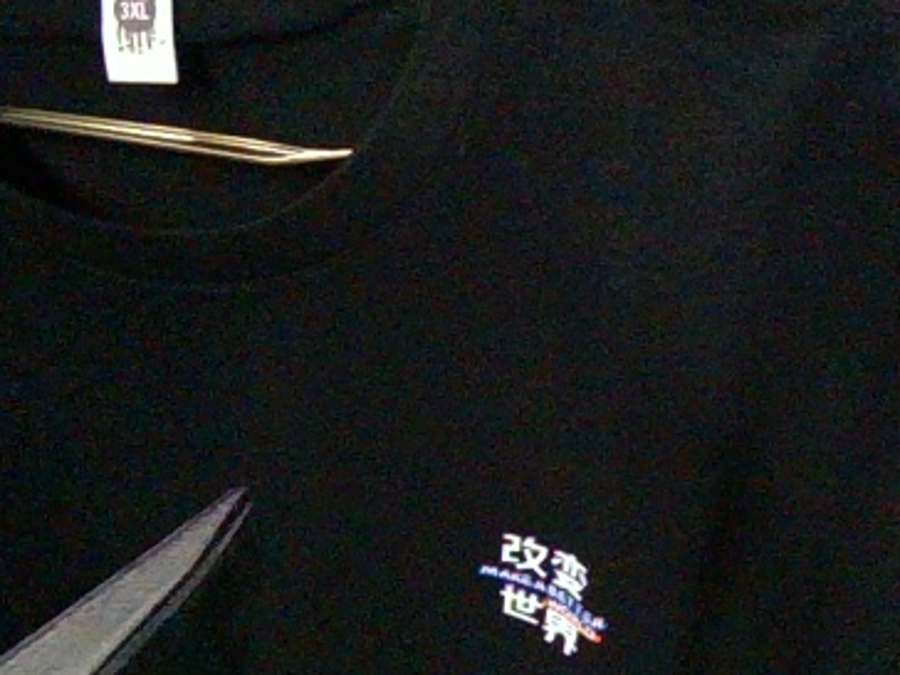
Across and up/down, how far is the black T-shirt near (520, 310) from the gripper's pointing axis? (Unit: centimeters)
left by 2.2 cm; down by 5.1 cm
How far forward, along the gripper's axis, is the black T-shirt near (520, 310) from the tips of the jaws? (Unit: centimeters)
14.5 cm
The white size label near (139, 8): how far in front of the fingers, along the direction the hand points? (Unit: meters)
0.178 m
